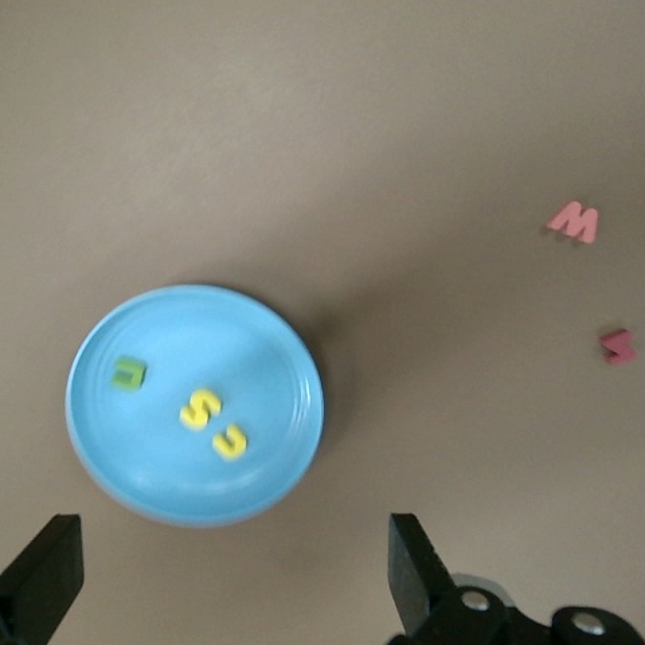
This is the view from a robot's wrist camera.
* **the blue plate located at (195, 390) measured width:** 197 mm
